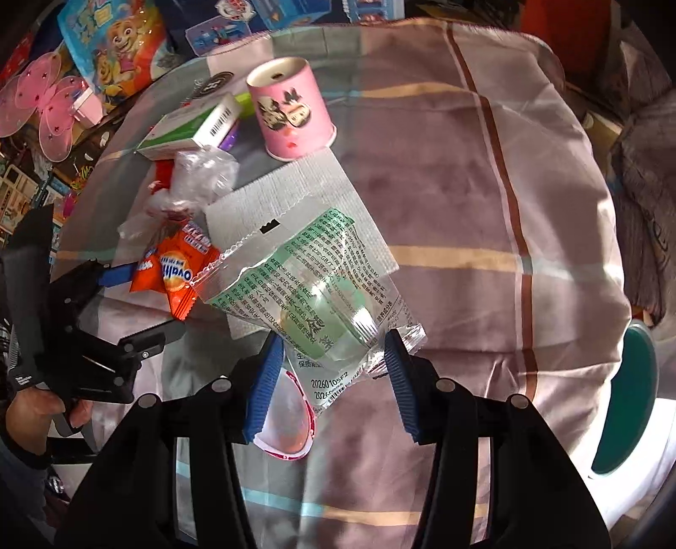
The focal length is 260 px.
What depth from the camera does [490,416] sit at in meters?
0.063

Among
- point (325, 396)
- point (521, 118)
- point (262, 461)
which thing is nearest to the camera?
point (325, 396)

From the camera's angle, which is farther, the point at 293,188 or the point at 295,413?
the point at 293,188

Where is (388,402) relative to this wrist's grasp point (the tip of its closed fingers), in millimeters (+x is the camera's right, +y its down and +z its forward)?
(35, 51, 28)

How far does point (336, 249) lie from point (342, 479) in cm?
16.1

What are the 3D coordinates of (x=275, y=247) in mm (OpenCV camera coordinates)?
(-25, -11, 110)

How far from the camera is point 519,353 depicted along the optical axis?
0.147 meters

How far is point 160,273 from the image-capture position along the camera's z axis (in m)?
0.177

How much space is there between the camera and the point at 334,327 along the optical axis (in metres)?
0.108

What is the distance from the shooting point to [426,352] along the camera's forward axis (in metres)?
0.163

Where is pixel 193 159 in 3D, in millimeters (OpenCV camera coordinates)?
(-115, -92, 175)

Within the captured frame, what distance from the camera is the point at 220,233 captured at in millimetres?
219

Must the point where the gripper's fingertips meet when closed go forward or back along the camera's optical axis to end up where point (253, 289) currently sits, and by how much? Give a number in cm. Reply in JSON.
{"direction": "back", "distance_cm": 2.4}

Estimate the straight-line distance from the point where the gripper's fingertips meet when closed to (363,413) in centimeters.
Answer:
6.8

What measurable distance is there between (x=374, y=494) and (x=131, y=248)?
344 mm

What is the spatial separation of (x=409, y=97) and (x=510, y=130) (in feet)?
0.396

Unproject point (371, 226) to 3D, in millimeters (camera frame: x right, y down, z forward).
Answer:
(28, -36, 199)

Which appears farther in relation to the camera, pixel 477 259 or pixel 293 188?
pixel 293 188

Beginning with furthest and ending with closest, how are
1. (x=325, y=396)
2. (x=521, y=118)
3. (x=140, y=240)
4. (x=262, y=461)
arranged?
1. (x=140, y=240)
2. (x=521, y=118)
3. (x=262, y=461)
4. (x=325, y=396)

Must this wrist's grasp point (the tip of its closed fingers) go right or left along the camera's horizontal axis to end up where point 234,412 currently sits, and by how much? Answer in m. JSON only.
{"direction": "left", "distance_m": 0.031}

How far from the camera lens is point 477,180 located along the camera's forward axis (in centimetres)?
19.6

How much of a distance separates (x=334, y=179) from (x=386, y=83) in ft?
0.552

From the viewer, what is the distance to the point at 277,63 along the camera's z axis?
0.558 feet

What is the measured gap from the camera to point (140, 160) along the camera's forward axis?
30.0 centimetres

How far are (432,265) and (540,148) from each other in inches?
7.00

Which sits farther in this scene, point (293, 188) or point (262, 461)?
point (293, 188)

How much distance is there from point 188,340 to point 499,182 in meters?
0.308
